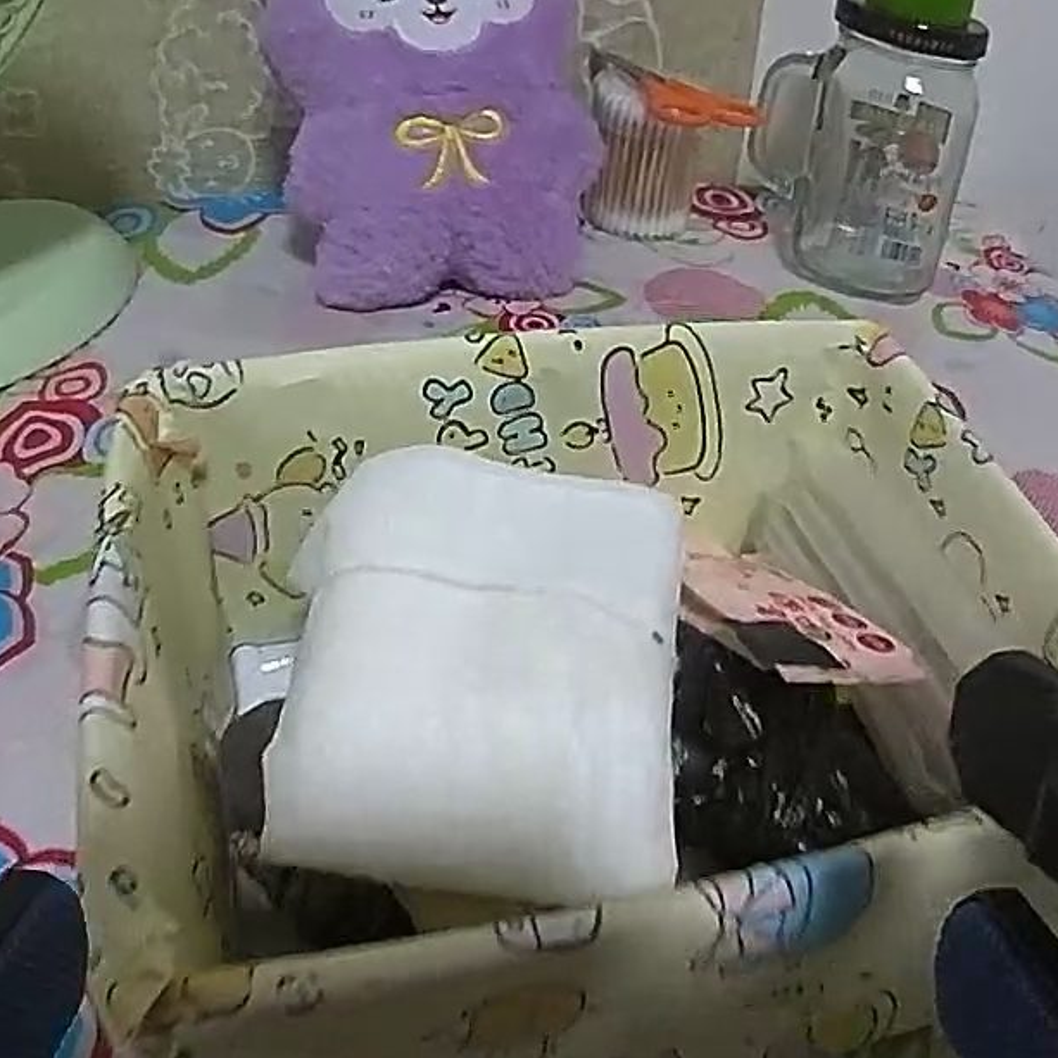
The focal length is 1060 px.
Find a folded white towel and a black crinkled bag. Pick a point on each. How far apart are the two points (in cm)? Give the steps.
Folded white towel: pixel (482, 677), depth ≈ 18.5 cm
Black crinkled bag: pixel (767, 756), depth ≈ 21.6 cm
Offset in the image plane ≈ 6.2 cm
Depth offset = 21.6 − 18.5 = 3.1 cm
Straight-line distance = √(offset in the image plane² + depth offset²) = √(6.2² + 3.1²) = 6.9 cm
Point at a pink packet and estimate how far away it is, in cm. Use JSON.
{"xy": [813, 620], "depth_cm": 22.8}
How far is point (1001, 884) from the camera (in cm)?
16.0
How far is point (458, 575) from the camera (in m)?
0.20
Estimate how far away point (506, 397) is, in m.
0.25
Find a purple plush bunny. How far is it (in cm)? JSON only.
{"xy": [430, 102], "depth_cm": 40.0}
